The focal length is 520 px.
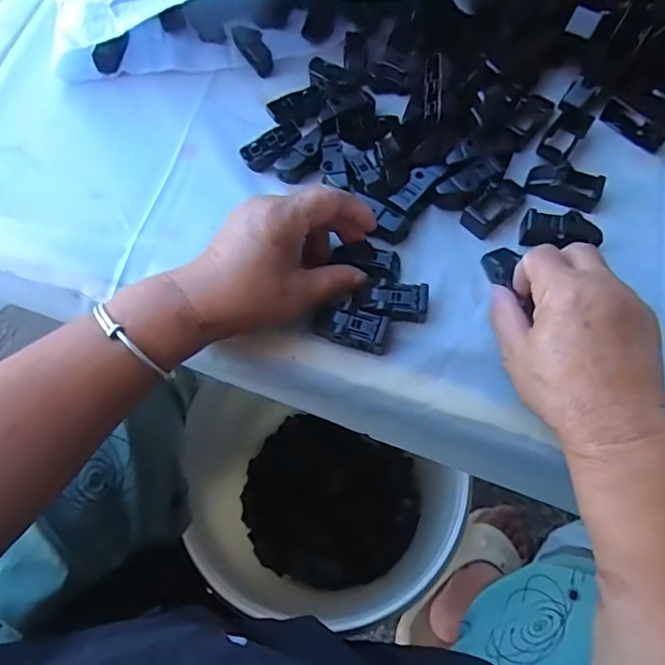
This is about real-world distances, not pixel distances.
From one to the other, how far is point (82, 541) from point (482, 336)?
30.9cm

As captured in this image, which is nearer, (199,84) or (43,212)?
(43,212)

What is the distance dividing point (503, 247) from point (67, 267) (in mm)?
303

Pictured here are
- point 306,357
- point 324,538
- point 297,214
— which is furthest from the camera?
point 324,538

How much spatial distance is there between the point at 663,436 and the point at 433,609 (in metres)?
0.50

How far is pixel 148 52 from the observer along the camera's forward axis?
0.44 metres

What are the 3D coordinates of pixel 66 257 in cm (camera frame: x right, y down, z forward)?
(-18.8, -5.3, 36.3)

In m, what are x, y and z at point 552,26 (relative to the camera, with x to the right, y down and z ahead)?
(0.163, -0.227, 0.383)

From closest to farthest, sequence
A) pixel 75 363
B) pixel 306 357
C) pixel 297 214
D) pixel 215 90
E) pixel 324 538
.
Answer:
pixel 75 363 < pixel 297 214 < pixel 306 357 < pixel 215 90 < pixel 324 538

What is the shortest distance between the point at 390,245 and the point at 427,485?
49.4 centimetres

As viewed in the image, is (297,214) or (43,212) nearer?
(297,214)

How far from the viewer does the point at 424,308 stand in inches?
12.93

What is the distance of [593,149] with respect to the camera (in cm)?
38.0

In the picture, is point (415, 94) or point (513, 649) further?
point (415, 94)

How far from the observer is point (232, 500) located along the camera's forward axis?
2.251 ft

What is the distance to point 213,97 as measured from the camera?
0.42 metres

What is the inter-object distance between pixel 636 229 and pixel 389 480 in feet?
1.62

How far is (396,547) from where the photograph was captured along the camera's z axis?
69.6cm

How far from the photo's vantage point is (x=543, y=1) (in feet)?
1.19

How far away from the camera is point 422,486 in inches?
29.40

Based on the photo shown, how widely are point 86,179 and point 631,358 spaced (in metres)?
0.38

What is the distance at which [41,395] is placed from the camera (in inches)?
10.31

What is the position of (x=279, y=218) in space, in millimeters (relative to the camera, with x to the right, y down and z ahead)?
(-30, -65, 293)
